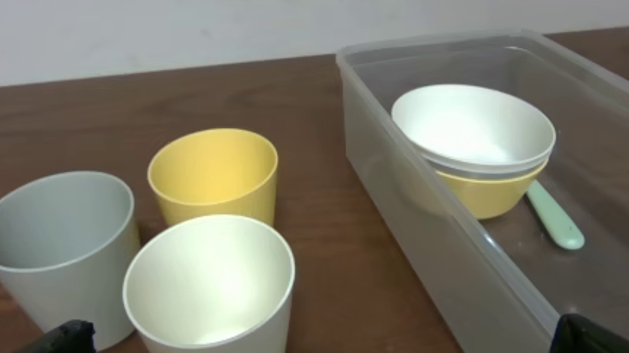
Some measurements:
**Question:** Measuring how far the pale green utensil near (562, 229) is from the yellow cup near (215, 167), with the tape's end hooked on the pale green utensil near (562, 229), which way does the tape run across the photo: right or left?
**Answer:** left

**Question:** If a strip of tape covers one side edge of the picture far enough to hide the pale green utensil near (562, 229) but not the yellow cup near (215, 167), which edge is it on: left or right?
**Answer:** right

